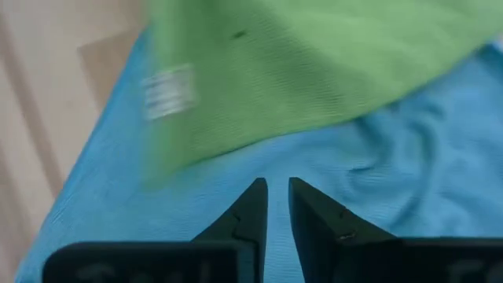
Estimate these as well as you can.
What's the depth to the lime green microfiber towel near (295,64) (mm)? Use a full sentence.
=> Relative to the camera, the lime green microfiber towel near (295,64) sits at a depth of 175 mm.
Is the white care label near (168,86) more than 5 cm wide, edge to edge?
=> no
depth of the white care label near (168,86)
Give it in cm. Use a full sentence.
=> The distance from the camera to the white care label near (168,86) is 16.8 cm.
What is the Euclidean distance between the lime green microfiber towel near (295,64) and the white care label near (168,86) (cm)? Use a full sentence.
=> The distance of the lime green microfiber towel near (295,64) from the white care label near (168,86) is about 8.7 cm.
